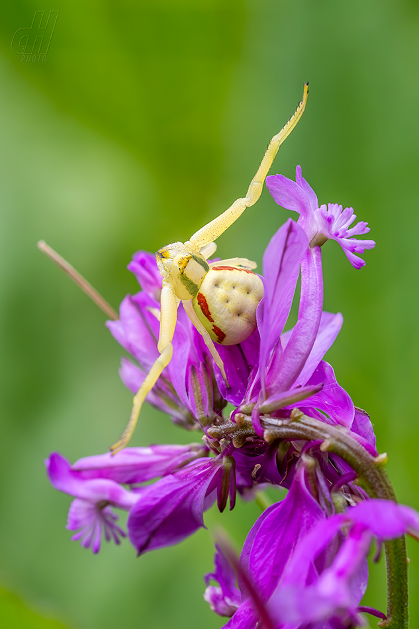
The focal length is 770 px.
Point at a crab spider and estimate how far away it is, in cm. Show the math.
Position in the image: (210, 285)
Opposite edges: (117, 451), (308, 83)
Apparent span = √((308 - 117)² + (451 - 83)²) = 415 px
True span ≈ 3.3 cm
Depth = focal length × true span / apparent span = 770 × 3.3 / 415 = 6.1 cm
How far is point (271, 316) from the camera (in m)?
0.055
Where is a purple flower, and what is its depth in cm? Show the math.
Position in the image: (293, 349)
Opposite edges: (285, 415), (293, 222)
Apparent span = √((293 - 285)² + (415 - 222)²) = 193 px
True span ≈ 1.4 cm
Depth = focal length × true span / apparent span = 770 × 1.4 / 193 = 5.6 cm
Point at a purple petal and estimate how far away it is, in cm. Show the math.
Position in the image: (279, 286)
Opposite edges: (263, 387), (292, 221)
Apparent span = √((292 - 263)² + (387 - 221)²) = 169 px
True span ≈ 1.2 cm
Depth = focal length × true span / apparent span = 770 × 1.2 / 169 = 5.5 cm
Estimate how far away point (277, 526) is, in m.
0.054
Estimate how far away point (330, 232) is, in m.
0.060
